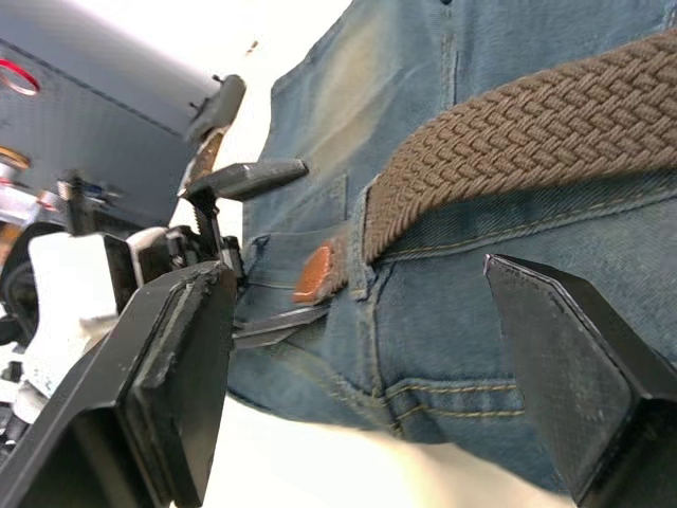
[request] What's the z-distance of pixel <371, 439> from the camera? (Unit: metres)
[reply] 0.205 m.
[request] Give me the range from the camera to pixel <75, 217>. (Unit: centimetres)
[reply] 18.4 cm.
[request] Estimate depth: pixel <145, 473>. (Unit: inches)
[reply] 2.4 in.
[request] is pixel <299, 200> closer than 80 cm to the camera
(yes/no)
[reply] Yes.
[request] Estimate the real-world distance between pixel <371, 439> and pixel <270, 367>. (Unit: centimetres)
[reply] 8.1 cm.
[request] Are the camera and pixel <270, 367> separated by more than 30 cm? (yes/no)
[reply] No.
